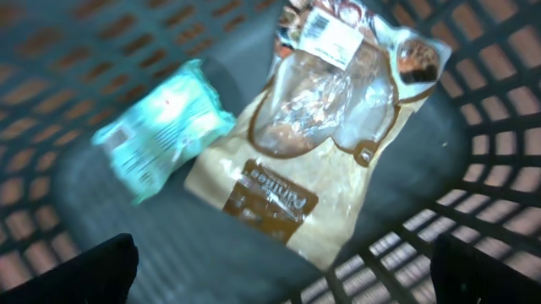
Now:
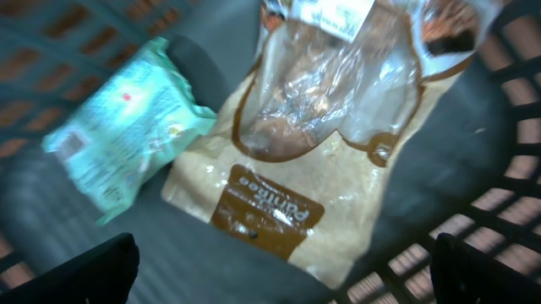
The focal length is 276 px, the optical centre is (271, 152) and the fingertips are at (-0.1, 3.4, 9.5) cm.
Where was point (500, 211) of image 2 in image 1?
[455, 205]
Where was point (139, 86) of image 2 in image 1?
[178, 94]
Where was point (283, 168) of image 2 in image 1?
[287, 163]
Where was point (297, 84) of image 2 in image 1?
[300, 99]
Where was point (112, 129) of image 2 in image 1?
[154, 126]
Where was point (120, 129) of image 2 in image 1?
[160, 127]
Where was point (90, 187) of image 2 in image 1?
[129, 172]
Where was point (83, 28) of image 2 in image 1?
[144, 49]
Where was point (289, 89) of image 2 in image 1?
[294, 103]
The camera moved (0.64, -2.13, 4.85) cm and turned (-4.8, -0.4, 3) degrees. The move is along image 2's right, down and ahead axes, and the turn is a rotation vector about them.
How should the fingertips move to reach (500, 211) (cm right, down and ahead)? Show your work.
Same point in image 1: (455, 205)
Lens distortion: small
Corrected for the turn = (455, 205) rotated by (4.8, 0.4, -3) degrees = (458, 172)
Parallax in x = 458 - 500 = -42 px
Pixels from centre = 458 - 271 = 187 px
Depth = (focal length × move right - pixels from centre × move ahead) / parallax = (276 × 0.64 - 187 × 4.85) / (-42) = (176.64 - 906.95) / (-42) = -730.31 / (-42) = 17.4 cm
Right of the camera ≈ 14.6 cm
Down from the camera ≈ 3.8 cm
Offset = (right, down, depth) - fingertips = (14.6, 3.8, 17.4) - (-0.1, 3.4, 9.5) = (14.7, 0.4, 7.9) cm
If I closed now, would that point be between the fingertips? no
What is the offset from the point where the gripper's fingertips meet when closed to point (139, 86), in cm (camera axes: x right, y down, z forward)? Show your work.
Same point in image 1: (178, 94)
Lens distortion: small
Corrected for the turn = (178, 94) rotated by (4.8, 0.4, -3) degrees = (175, 75)
Parallax in x = 175 - 139 = 36 px
Pixels from centre = 175 - 271 = -96 px
Depth = (focal length × move right - pixels from centre × move ahead) / parallax = (276 × 0.64 - (-96) × 4.85) / 36 = (176.64 - (-465.6)) / 36 = 642.24 / 36 = 17.8 cm
Right of the camera = (x - centre x) × depth / focal length = (139 - 271) × 17.8 / 276 = -8.5 cm
Down from the camera = (y - centre y) × depth / focal length = (86 - 152) × 17.8 / 276 = -4.3 cm
Offset = (right, down, depth) - fingertips = (-8.5, -4.3, 17.8) - (-0.1, 3.4, 9.5) = (-8.4, -7.7, 8.3) cm
If I closed now, would that point be between the fingertips? no
